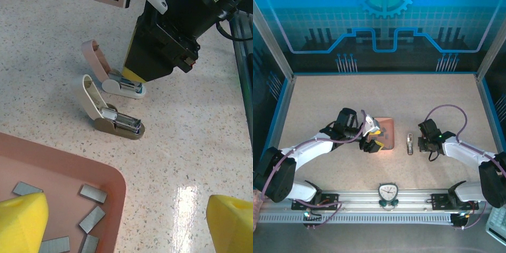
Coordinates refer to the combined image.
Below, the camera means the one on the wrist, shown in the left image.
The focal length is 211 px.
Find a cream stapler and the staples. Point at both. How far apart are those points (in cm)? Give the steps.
Cream stapler: pixel (108, 110), depth ≈ 26.4 cm
Staples: pixel (92, 193), depth ≈ 22.0 cm
Gap across the image ≈ 9.1 cm
Depth gap = 26.4 - 22.0 = 4.4 cm
Straight-line distance = √(gap across the image² + depth gap²) = √(9.1² + 4.4²) = 10.1 cm
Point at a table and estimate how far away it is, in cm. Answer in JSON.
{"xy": [21, 64], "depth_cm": 31.0}
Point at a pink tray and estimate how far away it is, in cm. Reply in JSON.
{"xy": [113, 180], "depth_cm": 21.1}
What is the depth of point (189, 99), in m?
0.338
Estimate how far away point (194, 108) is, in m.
0.329
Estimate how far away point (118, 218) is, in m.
0.182
